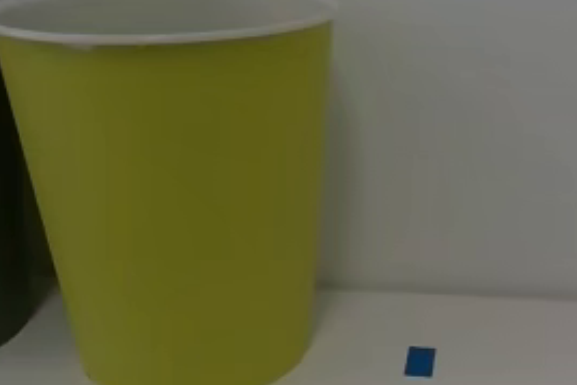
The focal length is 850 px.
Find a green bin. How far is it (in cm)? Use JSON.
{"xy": [179, 220], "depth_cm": 46.3}
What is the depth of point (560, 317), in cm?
63.4
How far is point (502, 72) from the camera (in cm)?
59.2
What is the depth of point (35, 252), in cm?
66.5
